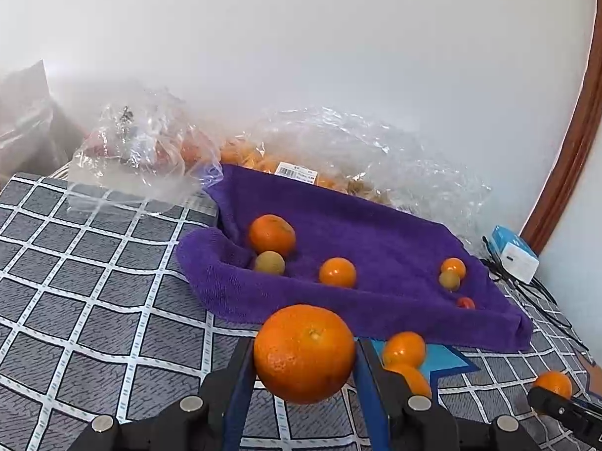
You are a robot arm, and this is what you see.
I want to know how far the large orange at (x=304, y=348) is from the camera.
A. 10.1 cm B. 4.7 cm
-> A. 10.1 cm
the large orange at (x=304, y=348) broader than 9 cm
A. No B. Yes
-> A. No
